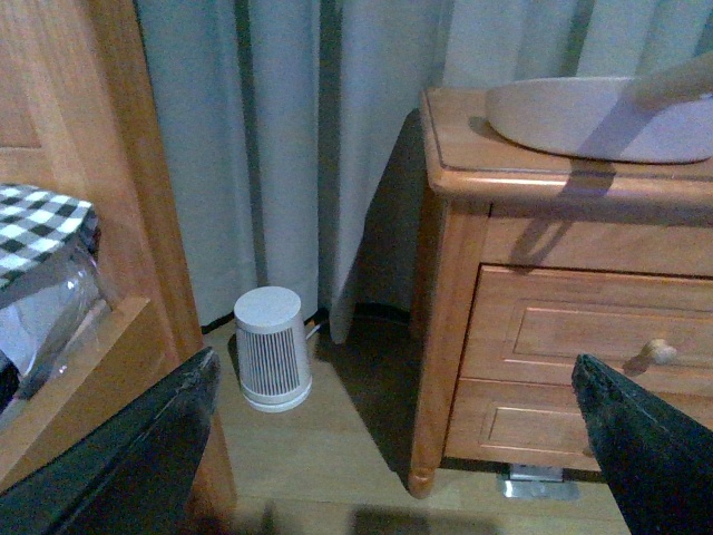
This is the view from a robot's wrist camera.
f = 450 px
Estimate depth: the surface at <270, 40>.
63.0 cm.
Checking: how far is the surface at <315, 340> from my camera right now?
95.7 cm.
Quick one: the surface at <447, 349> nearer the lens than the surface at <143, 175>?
No.
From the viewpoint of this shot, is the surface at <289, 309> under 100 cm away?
Yes.
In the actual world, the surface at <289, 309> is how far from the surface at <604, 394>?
67.8 cm.
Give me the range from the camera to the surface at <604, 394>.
9.0 cm.
